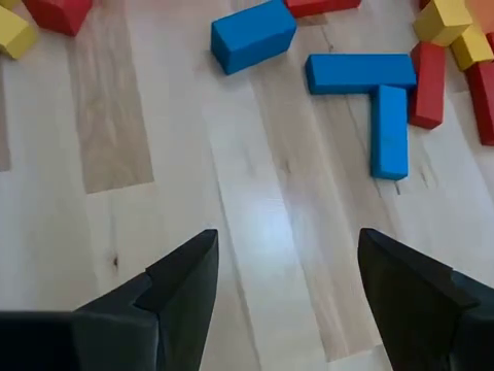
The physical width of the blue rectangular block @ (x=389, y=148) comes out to 1.1 inches.
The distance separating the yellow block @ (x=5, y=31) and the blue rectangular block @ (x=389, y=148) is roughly 11.4 inches.
